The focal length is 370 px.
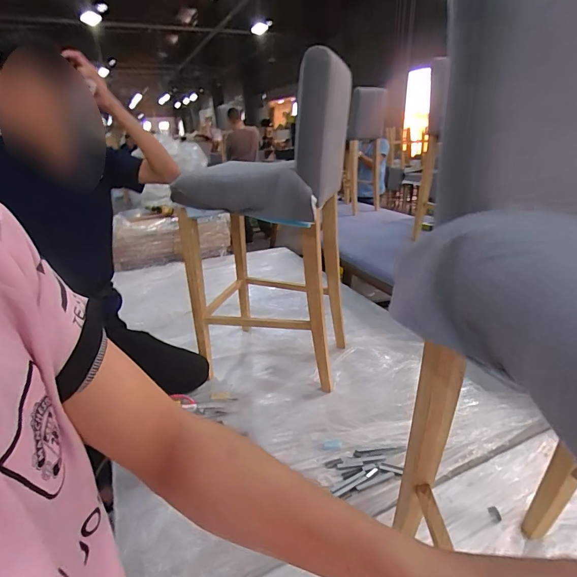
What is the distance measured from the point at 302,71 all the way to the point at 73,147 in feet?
2.38

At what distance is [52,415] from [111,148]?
45.67 inches

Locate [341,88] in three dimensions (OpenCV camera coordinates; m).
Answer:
(0.160, -0.601, 1.126)

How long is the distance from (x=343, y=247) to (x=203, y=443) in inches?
80.41

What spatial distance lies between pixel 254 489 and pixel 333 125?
1.23 meters

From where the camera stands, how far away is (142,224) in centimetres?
246.9

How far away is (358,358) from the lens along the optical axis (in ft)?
4.54

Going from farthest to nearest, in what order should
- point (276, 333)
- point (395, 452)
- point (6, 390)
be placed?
point (276, 333), point (395, 452), point (6, 390)

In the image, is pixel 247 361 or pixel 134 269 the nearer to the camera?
pixel 247 361

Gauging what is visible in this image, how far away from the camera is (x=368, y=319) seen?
1.71 m

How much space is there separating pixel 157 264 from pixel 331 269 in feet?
4.67

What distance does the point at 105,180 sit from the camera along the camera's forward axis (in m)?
1.25

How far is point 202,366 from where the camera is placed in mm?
1251

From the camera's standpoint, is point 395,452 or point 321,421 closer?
point 395,452

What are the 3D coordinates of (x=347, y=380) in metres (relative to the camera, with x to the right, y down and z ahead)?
(0.202, 0.313, 1.278)

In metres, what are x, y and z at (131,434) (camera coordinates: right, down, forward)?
(-0.131, 0.122, 0.312)

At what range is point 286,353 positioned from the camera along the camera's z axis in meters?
1.46

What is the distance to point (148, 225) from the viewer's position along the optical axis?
2452mm

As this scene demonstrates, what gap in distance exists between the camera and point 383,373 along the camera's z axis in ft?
4.26

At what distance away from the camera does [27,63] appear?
1.03 meters

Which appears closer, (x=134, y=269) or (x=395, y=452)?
(x=395, y=452)

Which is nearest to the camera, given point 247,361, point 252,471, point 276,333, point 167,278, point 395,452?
point 252,471

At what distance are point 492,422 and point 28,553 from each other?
1.13 m
